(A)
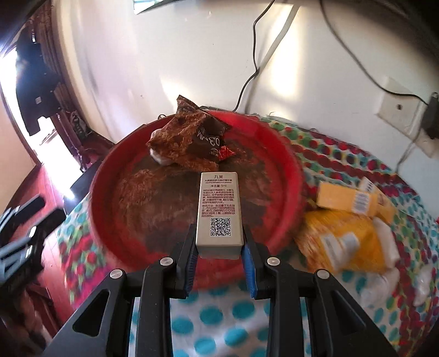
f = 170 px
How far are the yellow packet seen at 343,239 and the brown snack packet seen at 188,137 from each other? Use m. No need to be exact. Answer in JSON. {"result_m": 0.22}
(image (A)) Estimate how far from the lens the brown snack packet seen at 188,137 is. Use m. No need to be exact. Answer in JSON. {"result_m": 0.22}
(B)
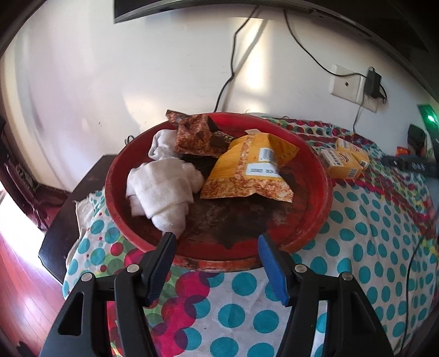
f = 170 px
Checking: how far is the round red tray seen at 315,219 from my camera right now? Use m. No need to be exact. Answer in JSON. {"result_m": 0.15}
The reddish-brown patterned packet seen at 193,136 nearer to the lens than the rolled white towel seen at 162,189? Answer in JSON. {"result": false}
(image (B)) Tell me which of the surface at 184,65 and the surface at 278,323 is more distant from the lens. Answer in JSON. {"result": "surface at 184,65"}
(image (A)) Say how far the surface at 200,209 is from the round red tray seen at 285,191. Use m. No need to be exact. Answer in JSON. {"result_m": 0.16}
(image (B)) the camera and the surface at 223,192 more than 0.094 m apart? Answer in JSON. {"result": true}
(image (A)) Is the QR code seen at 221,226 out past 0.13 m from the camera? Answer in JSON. {"result": false}
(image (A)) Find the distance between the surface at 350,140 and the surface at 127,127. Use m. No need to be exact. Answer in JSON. {"result_m": 1.03}
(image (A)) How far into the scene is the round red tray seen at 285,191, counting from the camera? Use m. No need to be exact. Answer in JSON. {"result_m": 0.23}
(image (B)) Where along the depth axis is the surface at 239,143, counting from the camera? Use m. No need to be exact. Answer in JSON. {"result_m": 0.22}
